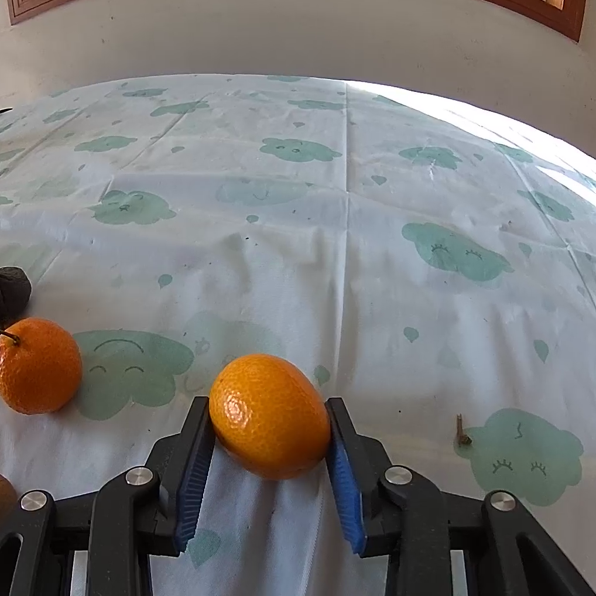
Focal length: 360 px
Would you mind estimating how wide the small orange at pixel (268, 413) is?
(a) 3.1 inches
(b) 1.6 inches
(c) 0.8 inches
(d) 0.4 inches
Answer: b
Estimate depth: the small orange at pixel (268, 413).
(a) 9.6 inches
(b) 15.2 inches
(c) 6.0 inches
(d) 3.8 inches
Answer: d
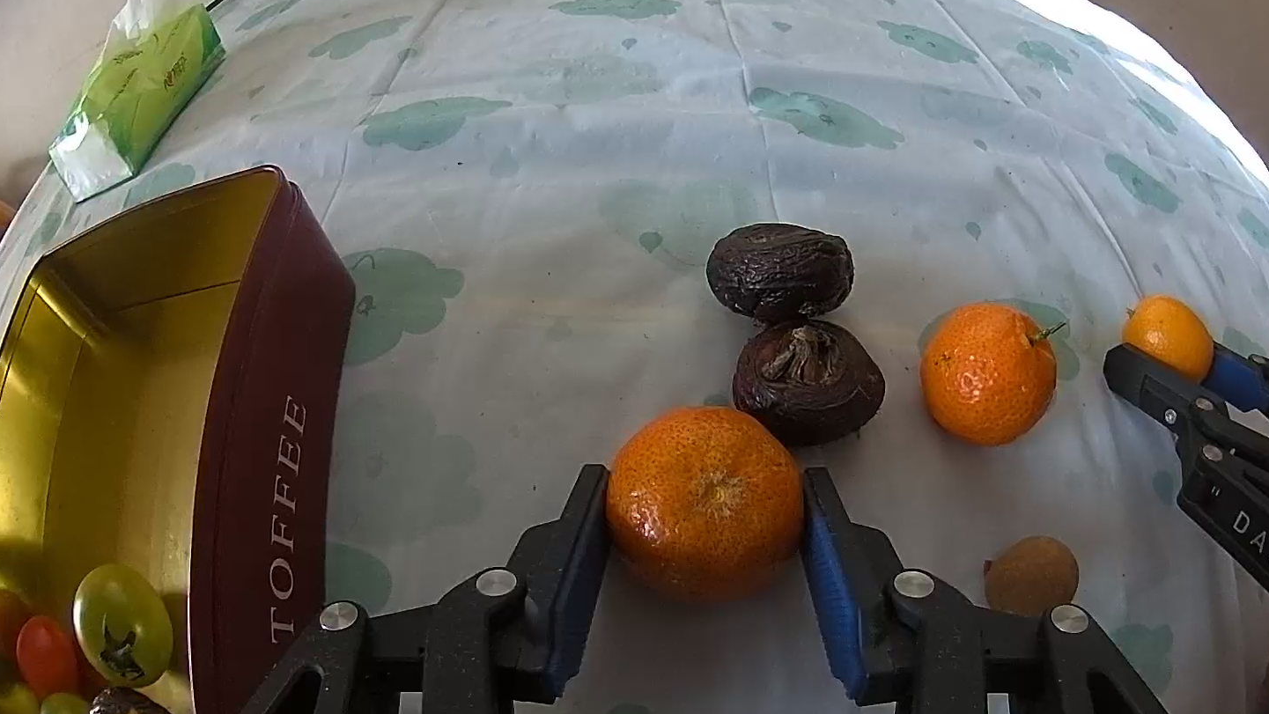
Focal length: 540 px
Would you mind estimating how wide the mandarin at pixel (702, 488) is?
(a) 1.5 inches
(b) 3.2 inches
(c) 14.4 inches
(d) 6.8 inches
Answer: a
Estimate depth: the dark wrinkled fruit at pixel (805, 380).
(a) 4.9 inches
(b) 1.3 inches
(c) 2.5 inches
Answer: a
